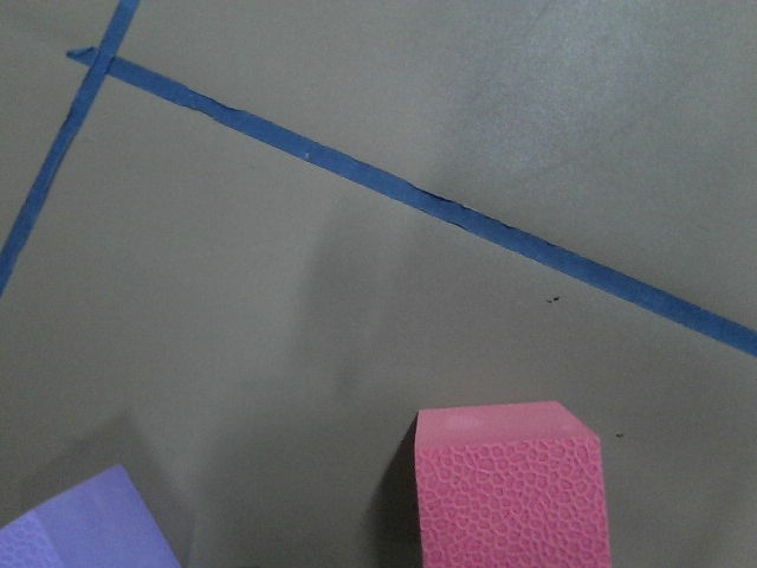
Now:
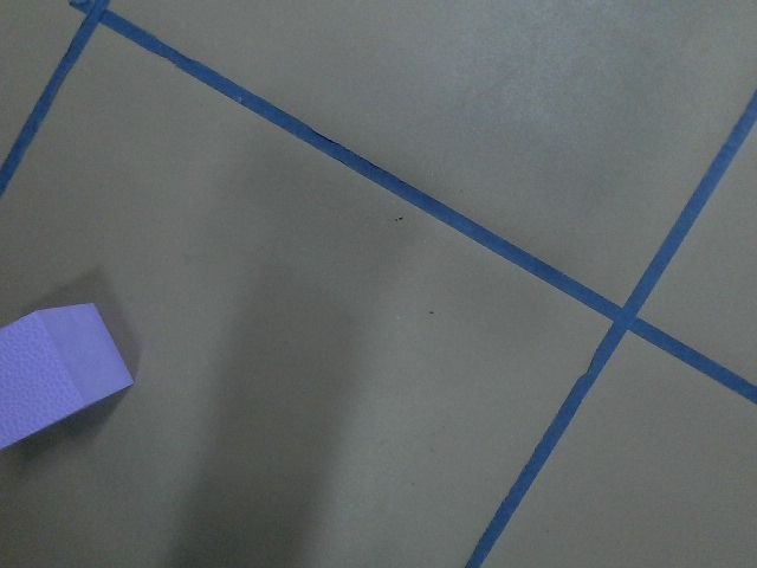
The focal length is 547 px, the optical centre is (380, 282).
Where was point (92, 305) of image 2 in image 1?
[121, 468]
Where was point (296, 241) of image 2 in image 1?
[405, 348]
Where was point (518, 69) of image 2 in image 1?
[704, 66]
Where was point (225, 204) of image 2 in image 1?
[297, 303]
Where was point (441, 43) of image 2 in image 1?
[586, 43]
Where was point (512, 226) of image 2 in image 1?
[728, 294]
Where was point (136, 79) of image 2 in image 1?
[161, 144]
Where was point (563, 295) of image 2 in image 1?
out of view
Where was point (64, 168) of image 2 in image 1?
[71, 276]
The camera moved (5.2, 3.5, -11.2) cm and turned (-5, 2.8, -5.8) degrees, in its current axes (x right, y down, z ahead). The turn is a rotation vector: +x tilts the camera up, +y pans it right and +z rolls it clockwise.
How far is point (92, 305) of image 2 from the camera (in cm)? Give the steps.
Match in image 1: (121, 468)
Lens distortion: small
Without the rotation = (121, 468) rotated by (5, -2.8, 5.8) degrees = (79, 392)
Shift in y = 392 - 305 = 87 px
Pixels from centre = 392 - 282 = 110 px
Depth = (focal length × move down - pixels from centre × move ahead) / shift = (547 × 3.5 - 110 × (-11.2)) / 87 = (1914.5 - (-1232)) / 87 = 3146.5 / 87 = 36.2 cm
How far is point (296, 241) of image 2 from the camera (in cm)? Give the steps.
Match in image 1: (405, 348)
Lens distortion: small
Without the rotation = (405, 348) rotated by (5, -2.8, 5.8) degrees = (374, 301)
Shift in x = 374 - 296 = 78 px
Pixels from centre = 374 - 380 = -6 px
Depth = (focal length × move right - pixels from centre × move ahead) / shift = (547 × 5.2 - (-6) × (-11.2)) / 78 = (2844.4 - 67.2) / 78 = 2777.2 / 78 = 35.6 cm
